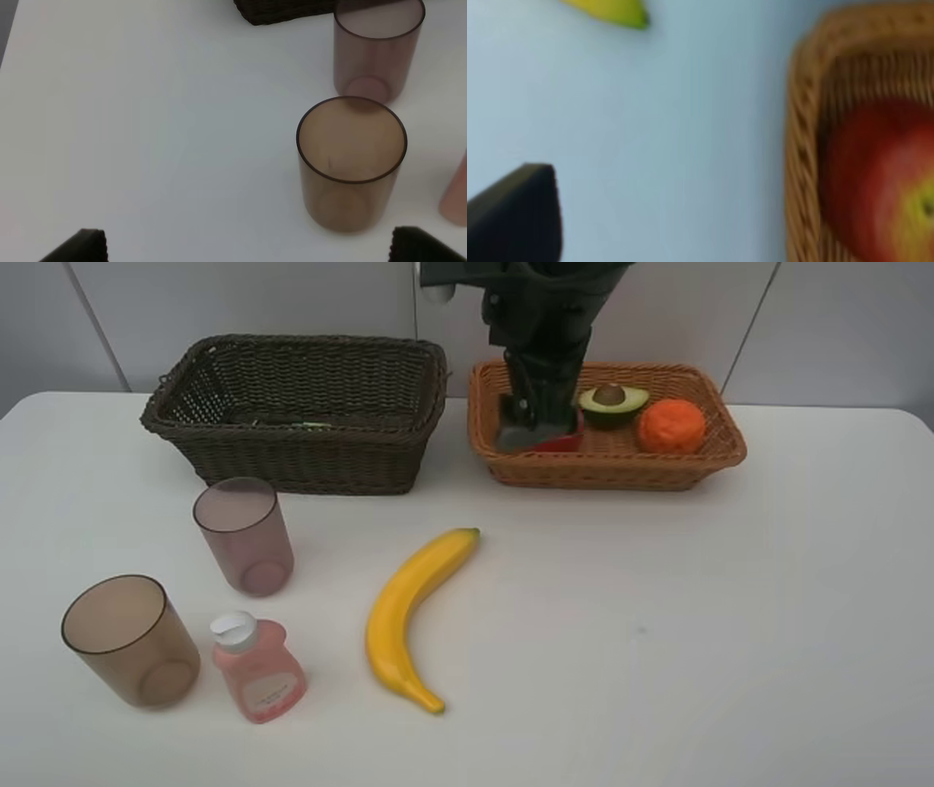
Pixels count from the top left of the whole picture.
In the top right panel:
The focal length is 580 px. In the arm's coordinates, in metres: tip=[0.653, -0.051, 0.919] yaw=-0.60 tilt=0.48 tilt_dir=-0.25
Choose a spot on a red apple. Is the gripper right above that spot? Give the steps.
Red apple: pixel (909, 185)
Spot straight below the gripper: (618, 35)
Gap right in the picture: about 0.100 m
Gap up in the picture: about -0.060 m
Picture right, in the arm's axes = (cos(yaw), sin(yaw)) = (cos(-0.60), sin(-0.60)) = (0.825, -0.565)
Picture up, in the arm's axes = (-sin(yaw), cos(yaw)) = (0.565, 0.825)
Move = gap right * picture right + gap up * picture up = 0.100 * (0.825, -0.565) + (-0.060) * (0.565, 0.825) = (0.049, -0.106) m
Goal = tip + move = (0.653, -0.051) + (0.049, -0.106) = (0.702, -0.157) m
Length of the move = sqrt(0.049^2 + (-0.106)^2) = 0.117 m
Lined up (within 0.02 m)? 0.117 >= 0.02, so no
